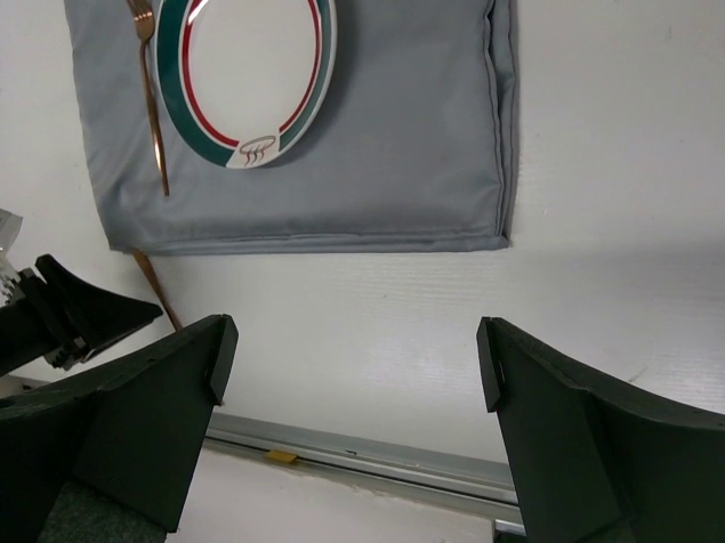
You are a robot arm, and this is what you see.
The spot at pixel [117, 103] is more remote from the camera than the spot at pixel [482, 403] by 132 millimeters.
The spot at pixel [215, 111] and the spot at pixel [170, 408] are 371 millimeters apart.
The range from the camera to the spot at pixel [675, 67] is 258 millimeters.
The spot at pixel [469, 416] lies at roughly 361 millimeters from the camera.
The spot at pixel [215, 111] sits 420 millimeters from the camera.
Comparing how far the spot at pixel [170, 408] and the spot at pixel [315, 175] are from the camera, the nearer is the spot at pixel [170, 408].
